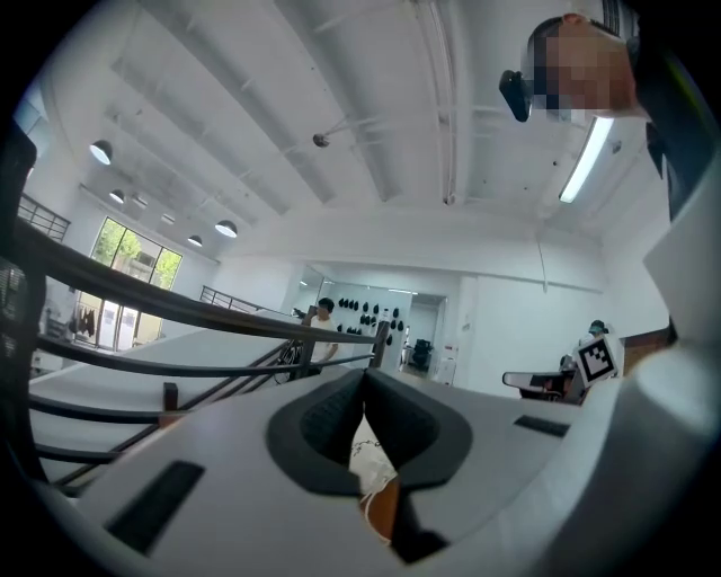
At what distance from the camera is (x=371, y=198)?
3.362 m

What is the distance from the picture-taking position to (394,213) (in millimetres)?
2996

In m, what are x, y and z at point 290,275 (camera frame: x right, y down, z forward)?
(-1.693, -0.255, 3.813)

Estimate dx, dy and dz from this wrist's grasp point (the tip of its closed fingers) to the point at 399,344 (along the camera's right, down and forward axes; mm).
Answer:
(933, 1411, 3993)

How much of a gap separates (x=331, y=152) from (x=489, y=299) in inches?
133.70

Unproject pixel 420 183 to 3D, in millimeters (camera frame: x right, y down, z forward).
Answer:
(1021, -1801, 2606)

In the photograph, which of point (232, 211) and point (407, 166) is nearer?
point (407, 166)

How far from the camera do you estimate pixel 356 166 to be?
104.04 inches

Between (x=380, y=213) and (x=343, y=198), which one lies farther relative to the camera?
(x=343, y=198)

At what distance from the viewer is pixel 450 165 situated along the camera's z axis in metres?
1.898

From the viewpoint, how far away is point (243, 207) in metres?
4.173

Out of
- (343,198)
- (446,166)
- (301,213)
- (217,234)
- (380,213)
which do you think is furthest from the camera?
(217,234)

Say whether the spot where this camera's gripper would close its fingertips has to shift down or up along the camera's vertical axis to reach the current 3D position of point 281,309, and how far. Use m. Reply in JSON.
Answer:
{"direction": "down", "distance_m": 0.467}

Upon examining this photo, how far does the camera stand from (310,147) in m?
2.418

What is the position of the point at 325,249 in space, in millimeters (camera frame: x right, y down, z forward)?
(-745, -742, 3331)

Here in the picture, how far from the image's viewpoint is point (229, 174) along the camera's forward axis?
9.462 feet

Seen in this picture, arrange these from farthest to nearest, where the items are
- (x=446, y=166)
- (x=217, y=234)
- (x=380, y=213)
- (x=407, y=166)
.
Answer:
1. (x=217, y=234)
2. (x=380, y=213)
3. (x=407, y=166)
4. (x=446, y=166)

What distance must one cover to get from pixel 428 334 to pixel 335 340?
5.911 metres

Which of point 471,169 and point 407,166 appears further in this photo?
point 407,166

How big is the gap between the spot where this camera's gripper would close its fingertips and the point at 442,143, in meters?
2.640

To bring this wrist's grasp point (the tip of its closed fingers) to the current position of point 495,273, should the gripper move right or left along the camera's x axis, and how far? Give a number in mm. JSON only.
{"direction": "right", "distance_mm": 1868}

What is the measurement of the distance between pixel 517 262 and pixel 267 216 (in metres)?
5.950

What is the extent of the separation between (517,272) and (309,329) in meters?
2.738

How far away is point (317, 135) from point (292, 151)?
1507 mm

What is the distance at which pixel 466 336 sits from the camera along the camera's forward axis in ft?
7.647

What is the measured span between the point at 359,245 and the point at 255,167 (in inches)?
113.12

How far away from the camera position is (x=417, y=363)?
230.75 inches
